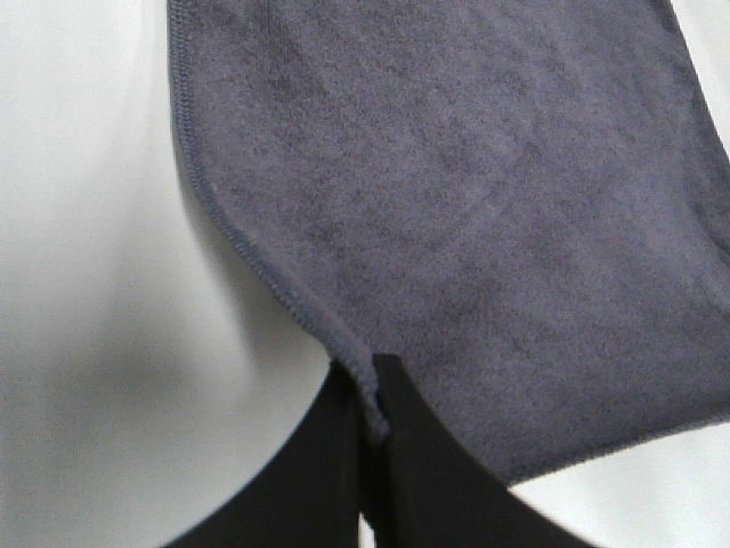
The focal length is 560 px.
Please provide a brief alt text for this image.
Gripper grasping the edge of a dark grey cloth

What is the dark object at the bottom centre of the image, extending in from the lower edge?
Gripper jaws

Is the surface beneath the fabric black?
No, the surface beneath the fabric is white.

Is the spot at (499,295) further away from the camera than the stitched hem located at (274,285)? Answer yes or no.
Yes.

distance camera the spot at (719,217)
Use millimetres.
344 millimetres.

